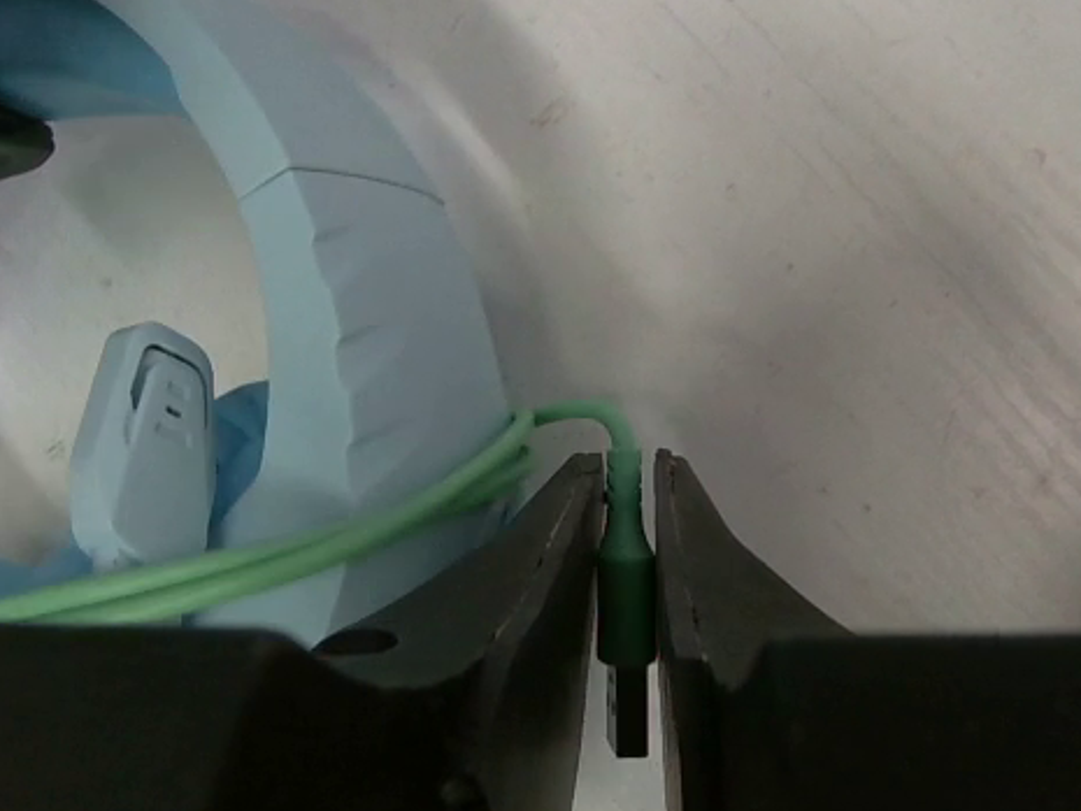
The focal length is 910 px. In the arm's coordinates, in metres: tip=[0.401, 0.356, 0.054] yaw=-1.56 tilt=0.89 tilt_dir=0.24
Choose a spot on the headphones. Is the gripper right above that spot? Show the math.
Headphones: pixel (47, 31)
Going straight down, the gripper lands at: (627, 477)
Gap right in the image ≈ -0.102 m
Gap up in the image ≈ 0.076 m
Image right, in the arm's axes = (cos(yaw), sin(yaw)) = (cos(-1.56), sin(-1.56)) = (0.011, -1.000)
Image up, in the arm's axes = (-sin(yaw), cos(yaw)) = (1.000, 0.011)
Move = gap right × image right + gap up × image up = -0.102 × (0.011, -1.000) + 0.076 × (1.000, 0.011) = (0.075, 0.103) m
Goal = tip + move = (0.401, 0.356) + (0.075, 0.103) = (0.476, 0.459) m
Distance to move = √(0.075² + 0.103²) = 0.127 m
Lined up (within 0.02 m)? 0.127 ≥ 0.02, so no
